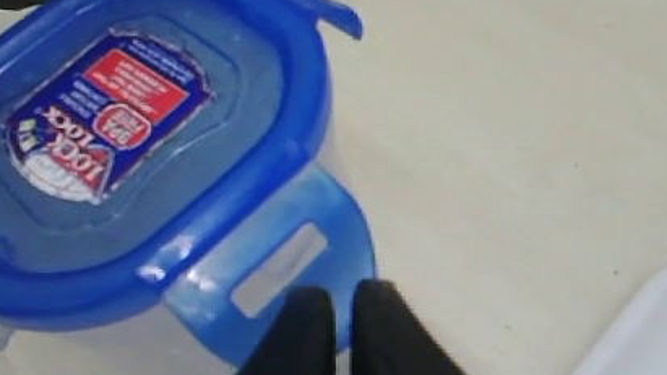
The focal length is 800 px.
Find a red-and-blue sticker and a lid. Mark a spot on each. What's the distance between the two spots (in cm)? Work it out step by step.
Red-and-blue sticker: pixel (85, 130), depth ≈ 15.9 cm
Lid: pixel (80, 163), depth ≈ 15.5 cm
Gap across the image ≈ 0.6 cm
Depth gap = 15.9 - 15.5 = 0.4 cm
Straight-line distance = √(gap across the image² + depth gap²) = √(0.6² + 0.4²) = 0.7 cm
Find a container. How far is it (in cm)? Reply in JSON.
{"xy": [120, 187], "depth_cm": 14.9}
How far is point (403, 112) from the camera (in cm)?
37.7
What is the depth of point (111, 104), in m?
0.162
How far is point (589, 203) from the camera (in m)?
0.325
